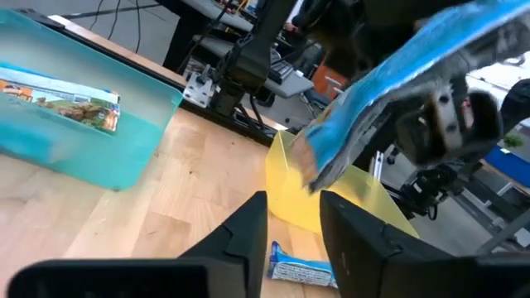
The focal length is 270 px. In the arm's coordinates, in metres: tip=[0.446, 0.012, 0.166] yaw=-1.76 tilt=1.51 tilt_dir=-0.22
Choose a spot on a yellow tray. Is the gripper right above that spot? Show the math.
Yellow tray: pixel (295, 206)
Where the gripper would land: below the image
Gap right in the image ≈ 0.105 m
Gap up in the image ≈ 0.228 m
Image right, in the arm's axes = (cos(yaw), sin(yaw)) = (cos(-1.76), sin(-1.76)) = (-0.188, -0.982)
Image up, in the arm's axes = (-sin(yaw), cos(yaw)) = (0.982, -0.188)
Move = gap right × image right + gap up × image up = 0.105 × (-0.188, -0.982) + 0.228 × (0.982, -0.188) = (0.204, -0.146) m
New position = tip + move = (0.446, 0.012) + (0.204, -0.146) = (0.650, -0.134) m
Length of the move = √(0.204² + (-0.146)²) = 0.251 m
Lined up (within 0.02 m)? 0.251 ≥ 0.02, so no
